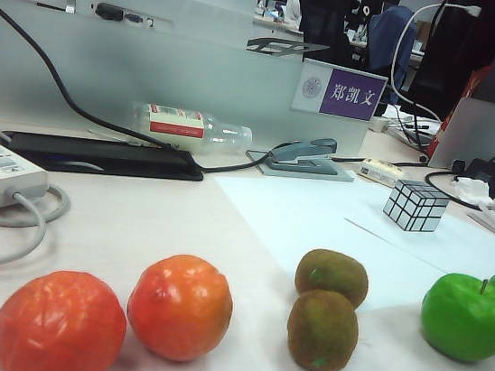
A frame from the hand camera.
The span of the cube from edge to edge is 3 in.
